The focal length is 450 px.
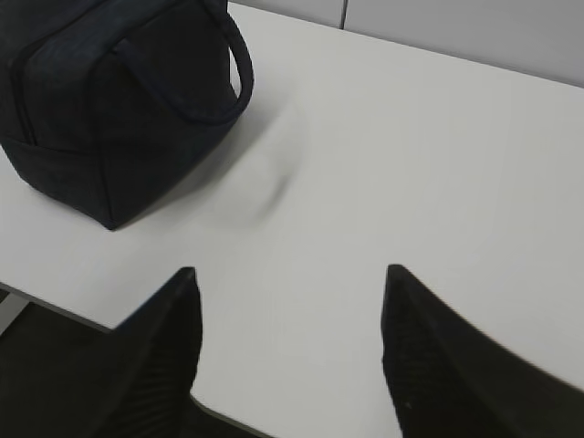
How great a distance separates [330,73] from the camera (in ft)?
2.033

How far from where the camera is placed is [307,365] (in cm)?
35.6

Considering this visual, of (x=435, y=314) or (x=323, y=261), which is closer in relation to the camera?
(x=435, y=314)

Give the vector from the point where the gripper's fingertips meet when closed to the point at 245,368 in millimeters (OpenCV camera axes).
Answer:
(-37, 104, 230)

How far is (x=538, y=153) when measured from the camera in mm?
534

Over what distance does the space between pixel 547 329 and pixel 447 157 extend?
21.3cm

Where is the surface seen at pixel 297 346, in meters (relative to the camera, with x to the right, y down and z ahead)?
(0.002, 0.117, 0.365)

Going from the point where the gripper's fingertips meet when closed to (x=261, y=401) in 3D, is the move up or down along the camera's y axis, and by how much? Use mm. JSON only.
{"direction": "down", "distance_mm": 123}

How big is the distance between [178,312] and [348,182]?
0.399 m

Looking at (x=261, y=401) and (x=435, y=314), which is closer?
(x=435, y=314)

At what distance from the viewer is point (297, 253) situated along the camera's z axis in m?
0.422

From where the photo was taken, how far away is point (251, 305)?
38.5 centimetres

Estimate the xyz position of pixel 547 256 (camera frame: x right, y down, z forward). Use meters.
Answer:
(0.245, 0.052, 0.438)

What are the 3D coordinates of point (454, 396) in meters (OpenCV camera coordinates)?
(0.026, 0.032, 0.074)

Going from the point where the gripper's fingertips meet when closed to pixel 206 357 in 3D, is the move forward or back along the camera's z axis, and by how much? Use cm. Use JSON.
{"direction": "forward", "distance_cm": 23.4}

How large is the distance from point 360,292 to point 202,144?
0.723 feet

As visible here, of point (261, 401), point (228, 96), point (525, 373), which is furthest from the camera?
point (228, 96)

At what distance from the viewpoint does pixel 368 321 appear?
382mm

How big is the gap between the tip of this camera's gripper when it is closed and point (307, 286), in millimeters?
283

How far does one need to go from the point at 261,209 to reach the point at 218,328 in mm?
130

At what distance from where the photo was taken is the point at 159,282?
1.293 ft

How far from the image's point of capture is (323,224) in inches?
17.52

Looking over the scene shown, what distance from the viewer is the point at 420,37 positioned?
724mm

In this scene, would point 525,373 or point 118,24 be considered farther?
point 118,24

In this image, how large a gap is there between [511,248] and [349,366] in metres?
0.207

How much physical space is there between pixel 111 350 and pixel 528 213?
482mm

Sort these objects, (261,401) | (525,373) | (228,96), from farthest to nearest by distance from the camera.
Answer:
(228,96) → (261,401) → (525,373)
